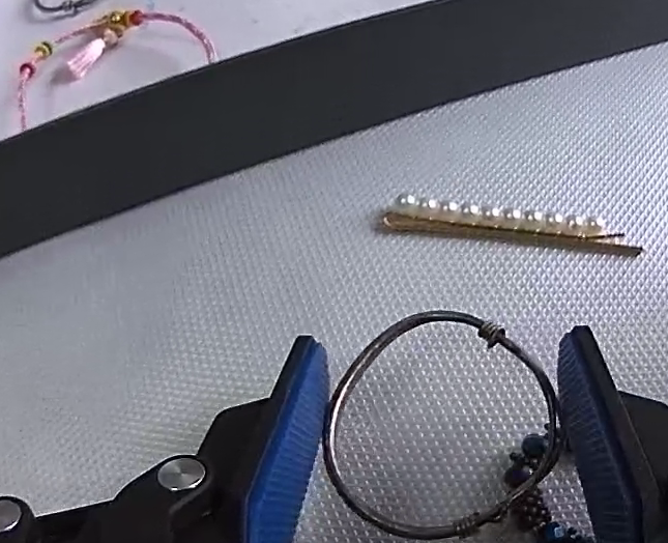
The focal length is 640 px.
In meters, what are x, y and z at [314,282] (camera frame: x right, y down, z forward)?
(-0.005, 0.003, 0.164)

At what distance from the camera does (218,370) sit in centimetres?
15.4

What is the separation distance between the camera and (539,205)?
6.62 inches

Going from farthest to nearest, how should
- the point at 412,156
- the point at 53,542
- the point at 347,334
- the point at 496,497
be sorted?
the point at 412,156 > the point at 347,334 > the point at 496,497 > the point at 53,542

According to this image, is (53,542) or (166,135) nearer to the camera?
(53,542)

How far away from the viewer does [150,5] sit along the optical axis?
232 millimetres

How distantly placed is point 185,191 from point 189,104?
0.034 m

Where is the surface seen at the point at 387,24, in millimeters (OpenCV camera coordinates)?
(13, -63, 155)

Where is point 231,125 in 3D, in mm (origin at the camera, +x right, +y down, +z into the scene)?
(-28, -39, 169)

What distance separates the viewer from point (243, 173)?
18.5cm

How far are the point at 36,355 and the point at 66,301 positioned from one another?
0.71 inches

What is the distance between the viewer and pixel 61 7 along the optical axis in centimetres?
23.2

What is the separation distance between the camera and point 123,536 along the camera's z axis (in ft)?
0.239

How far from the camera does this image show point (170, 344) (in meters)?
0.159

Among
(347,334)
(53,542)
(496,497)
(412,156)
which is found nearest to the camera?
(53,542)

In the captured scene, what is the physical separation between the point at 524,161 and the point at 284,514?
12.6cm

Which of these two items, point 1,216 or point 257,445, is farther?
point 1,216

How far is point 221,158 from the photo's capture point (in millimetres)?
178

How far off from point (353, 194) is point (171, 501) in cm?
11.4

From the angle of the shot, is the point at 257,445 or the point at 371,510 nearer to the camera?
the point at 257,445

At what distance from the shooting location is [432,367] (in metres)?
0.149

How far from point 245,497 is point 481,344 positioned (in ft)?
0.272

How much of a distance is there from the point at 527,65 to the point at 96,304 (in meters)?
0.148
